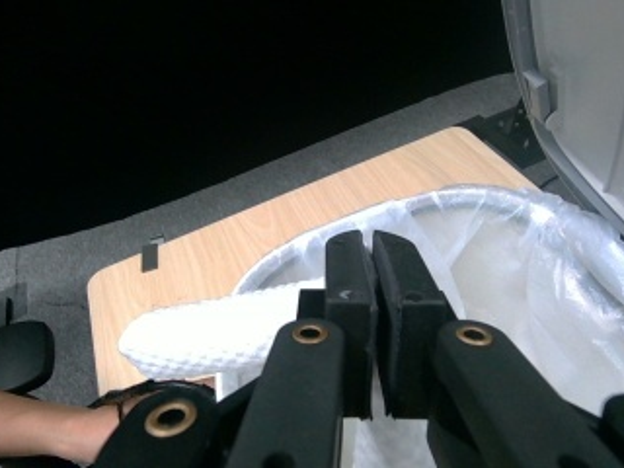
From the camera, how far is the point at (513,213)? Answer: About 247 mm
Of the point at (595,207) and the point at (346,277), which has the smaller depth? Answer: The point at (346,277)
Depth of the point at (8,353) minus depth of the point at (484,311)? Answer: About 171 mm
I need to know if the point at (537,291) is closer than 440 mm to the camera. Answer: Yes
What distance separates the point at (539,244) from the camera? Answer: About 238 mm
